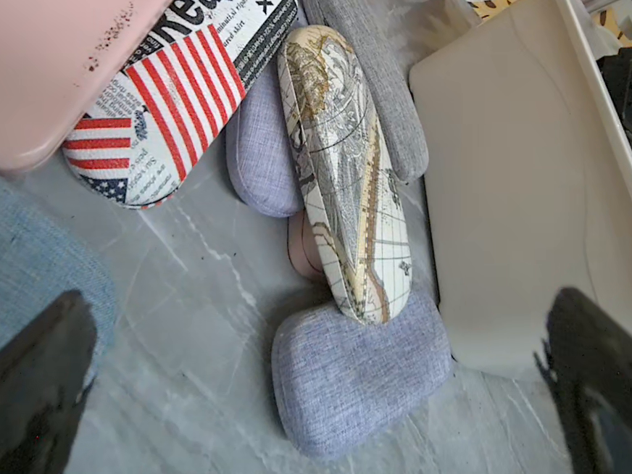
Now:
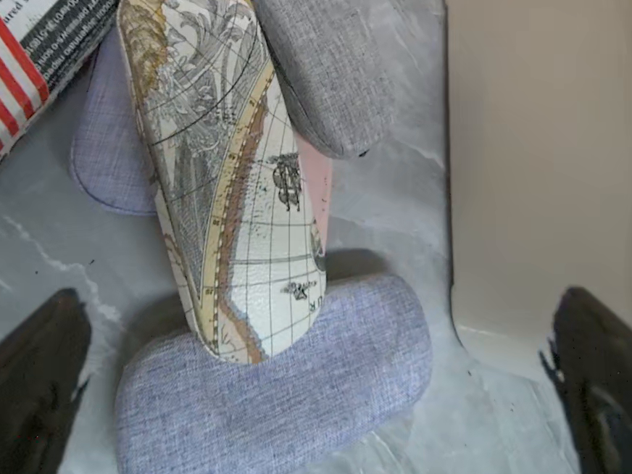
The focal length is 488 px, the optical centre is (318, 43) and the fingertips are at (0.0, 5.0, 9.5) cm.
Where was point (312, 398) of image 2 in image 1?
[398, 366]
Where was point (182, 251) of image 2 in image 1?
[340, 231]
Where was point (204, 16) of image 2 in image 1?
[343, 62]
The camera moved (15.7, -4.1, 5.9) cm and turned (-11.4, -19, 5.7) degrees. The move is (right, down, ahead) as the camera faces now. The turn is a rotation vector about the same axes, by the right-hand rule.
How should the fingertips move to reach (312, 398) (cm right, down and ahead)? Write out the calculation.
Same point in image 1: (398, 366)
Lens distortion: small
Without the rotation = (398, 366) rotated by (11.4, 19, -5.7) degrees = (591, 253)
Parallax in x = 591 - 312 = 279 px
Pixels from centre = 591 - 318 = 273 px
Depth = (focal length * move right - pixels from centre * move ahead) / parallax = (488 * 15.7 - 273 * 5.9) / 279 = (7661.6 - 1610.7) / 279 = 6050.9 / 279 = 21.7 cm
Right of the camera ~ -0.2 cm
Down from the camera ~ 14.8 cm
From the fingertips = (right, down, depth) - fingertips = (-0.2, 14.8, 21.7) - (0.0, 5.0, 9.5) = (-0.2, 9.8, 12.2) cm
Between the fingers? no
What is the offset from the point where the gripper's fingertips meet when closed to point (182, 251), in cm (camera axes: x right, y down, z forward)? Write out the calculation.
Same point in image 1: (340, 231)
Lens distortion: small
Without the rotation = (340, 231) rotated by (11.4, 19, -5.7) degrees = (520, 124)
Parallax in x = 520 - 182 = 338 px
Pixels from centre = 520 - 318 = 202 px
Depth = (focal length * move right - pixels from centre * move ahead) / parallax = (488 * 15.7 - 202 * 5.9) / 338 = (7661.6 - 1191.8) / 338 = 6469.8 / 338 = 19.1 cm
Right of the camera ~ -5.3 cm
Down from the camera ~ 7.6 cm
From the fingertips = (right, down, depth) - fingertips = (-5.3, 7.6, 19.1) - (0.0, 5.0, 9.5) = (-5.3, 2.6, 9.6) cm
Between the fingers? no
